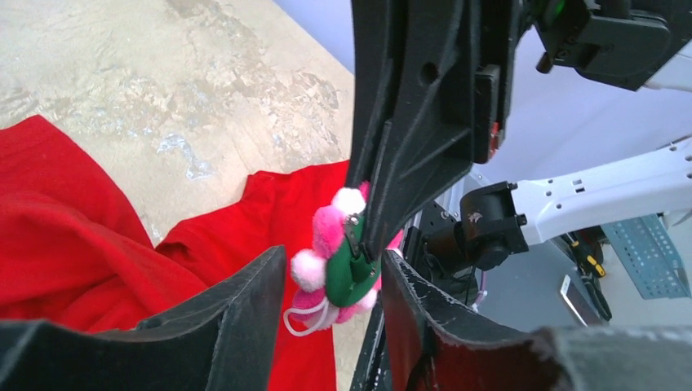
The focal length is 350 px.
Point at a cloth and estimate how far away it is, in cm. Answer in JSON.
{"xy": [87, 277], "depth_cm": 23.2}
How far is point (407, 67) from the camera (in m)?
0.148
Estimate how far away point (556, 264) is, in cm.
76.5
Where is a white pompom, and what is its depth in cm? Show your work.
Position in the image: (308, 264)
Edge pixels: (308, 249), (308, 292)
Apparent size = 292 - 249 = 43 px
Physical size ≈ 1.6 cm
Depth = focal length × physical size / apparent size = 350 × 1.6 / 43 = 13.0 cm
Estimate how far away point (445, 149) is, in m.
0.186
